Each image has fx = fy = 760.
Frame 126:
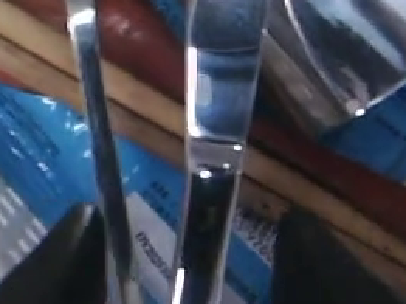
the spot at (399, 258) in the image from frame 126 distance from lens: 19.4 cm
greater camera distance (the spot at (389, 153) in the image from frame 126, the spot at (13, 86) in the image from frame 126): The spot at (389, 153) in the image from frame 126
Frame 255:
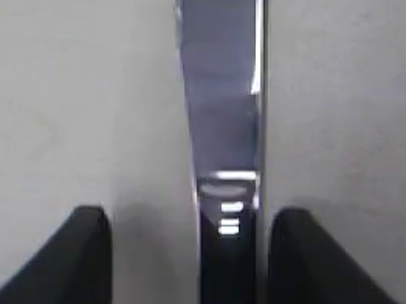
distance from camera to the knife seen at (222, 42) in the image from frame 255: 13.5 cm
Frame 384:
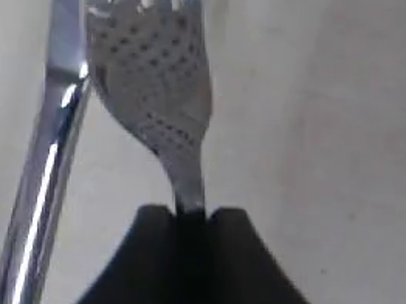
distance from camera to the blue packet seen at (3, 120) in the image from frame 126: 18.6 cm
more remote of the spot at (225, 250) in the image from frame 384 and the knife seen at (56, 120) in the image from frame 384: The knife seen at (56, 120) in the image from frame 384
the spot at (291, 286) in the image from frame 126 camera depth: 10.6 cm
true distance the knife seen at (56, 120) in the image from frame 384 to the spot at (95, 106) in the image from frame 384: 1.0 cm
